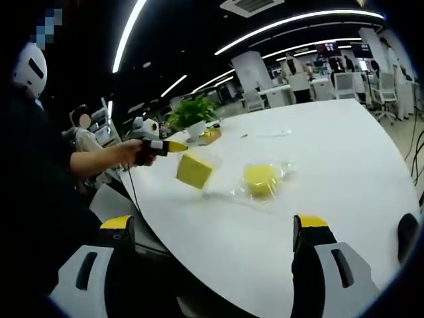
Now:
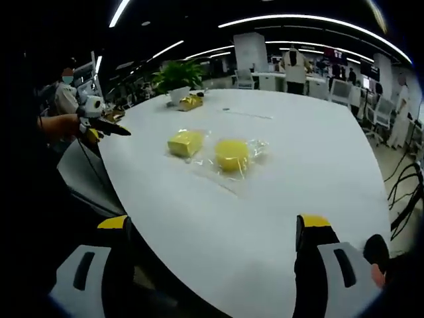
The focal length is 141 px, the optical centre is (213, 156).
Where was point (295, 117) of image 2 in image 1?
[310, 127]
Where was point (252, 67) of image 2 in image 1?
[257, 87]
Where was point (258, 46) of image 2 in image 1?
[257, 63]
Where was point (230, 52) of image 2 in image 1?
[232, 76]
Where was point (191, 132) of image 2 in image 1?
[217, 165]
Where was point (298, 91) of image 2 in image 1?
[306, 98]
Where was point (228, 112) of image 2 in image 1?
[247, 138]
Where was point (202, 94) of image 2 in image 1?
[218, 125]
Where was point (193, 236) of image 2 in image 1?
[237, 260]
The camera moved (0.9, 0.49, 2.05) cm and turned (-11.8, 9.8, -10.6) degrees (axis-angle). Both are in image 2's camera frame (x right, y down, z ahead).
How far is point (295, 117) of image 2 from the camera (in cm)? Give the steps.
In image 1: (310, 127)
Lens distortion: too large to triangulate
Estimated depth ~ 50.6 cm
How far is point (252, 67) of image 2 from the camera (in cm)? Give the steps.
In image 1: (257, 87)
Lens distortion: too large to triangulate
Estimated depth ~ 436.0 cm
